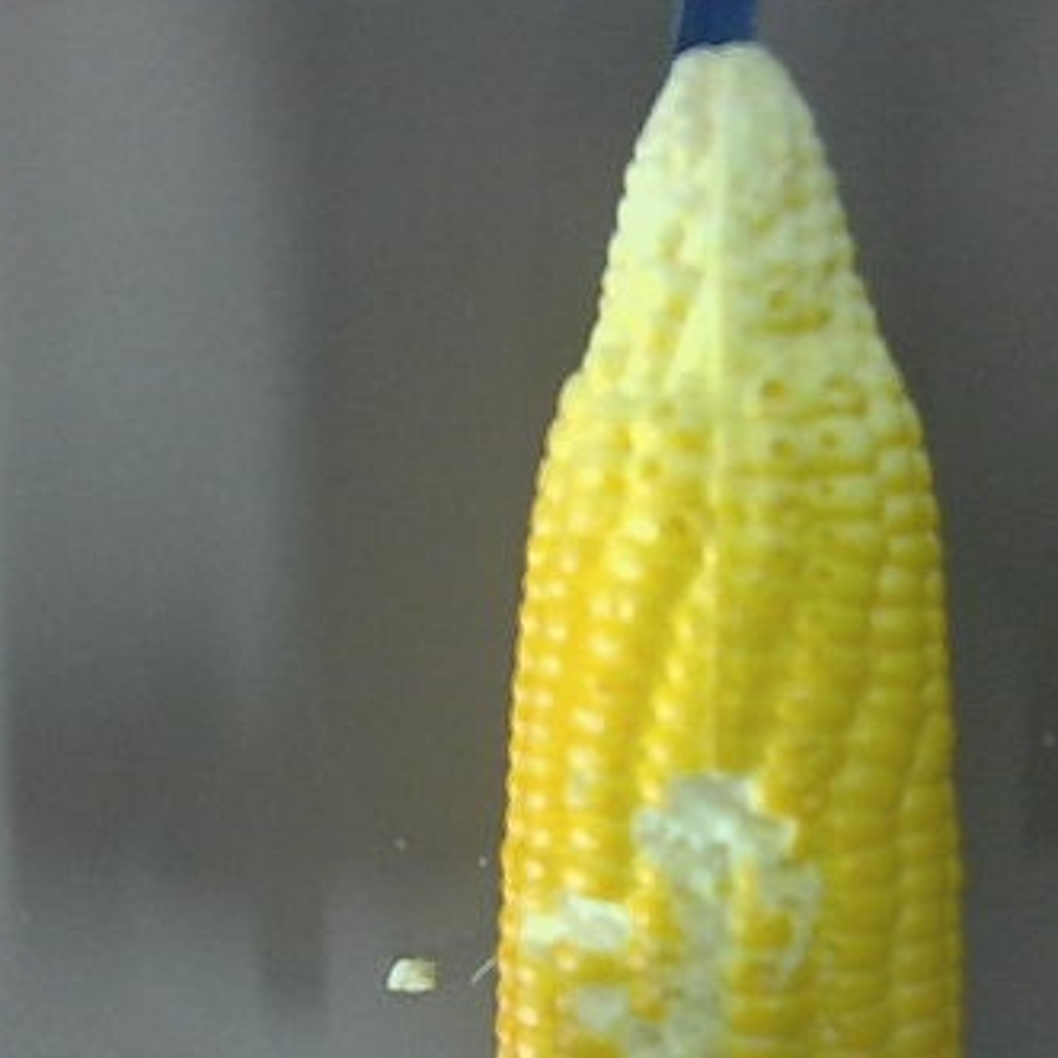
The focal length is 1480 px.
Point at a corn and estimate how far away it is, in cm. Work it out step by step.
Pixel: (730, 877)
Opposite edges: (513, 704), (947, 704)
Apparent size = 947 - 513 = 434 px
Actual size ≈ 4.3 cm
Depth = focal length · actual size / apparent size = 1480 · 4.3 / 434 = 14.7 cm
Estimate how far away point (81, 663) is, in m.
0.176
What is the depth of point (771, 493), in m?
0.135
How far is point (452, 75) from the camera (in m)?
0.168
